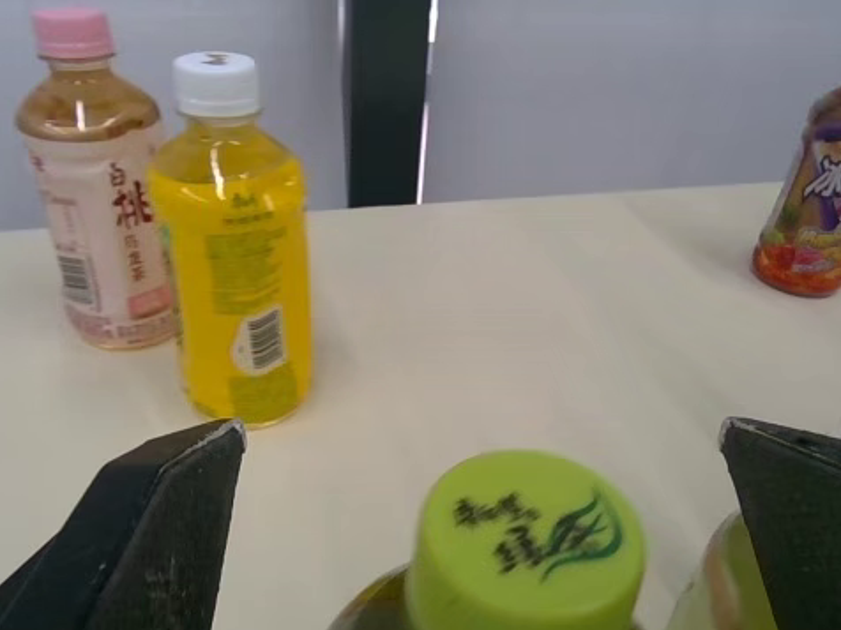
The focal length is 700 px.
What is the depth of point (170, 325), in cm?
35.6
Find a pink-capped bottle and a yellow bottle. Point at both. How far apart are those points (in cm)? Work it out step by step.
Pink-capped bottle: at (85, 207), depth ≈ 30.5 cm
Yellow bottle: at (234, 242), depth ≈ 26.0 cm
Offset in the image plane ≈ 8.2 cm
Depth offset = 30.5 - 26.0 = 4.5 cm
Straight-line distance = √(offset in the image plane² + depth offset²) = √(8.2² + 4.5²) = 9.4 cm
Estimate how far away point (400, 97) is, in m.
0.635
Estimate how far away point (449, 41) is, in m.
0.639
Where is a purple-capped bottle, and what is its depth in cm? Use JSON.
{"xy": [829, 170], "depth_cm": 41.0}
